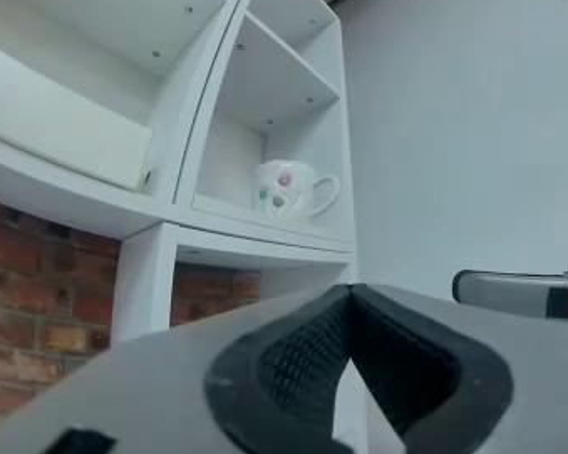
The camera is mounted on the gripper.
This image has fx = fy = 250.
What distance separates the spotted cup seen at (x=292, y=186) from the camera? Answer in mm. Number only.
348
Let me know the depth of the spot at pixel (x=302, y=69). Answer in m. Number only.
0.410
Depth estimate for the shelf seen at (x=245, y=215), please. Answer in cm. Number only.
28.2
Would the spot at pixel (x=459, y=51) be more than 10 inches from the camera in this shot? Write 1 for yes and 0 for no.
1
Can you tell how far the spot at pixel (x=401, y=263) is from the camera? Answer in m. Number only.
0.680
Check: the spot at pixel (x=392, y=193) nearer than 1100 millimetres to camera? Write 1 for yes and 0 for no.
1
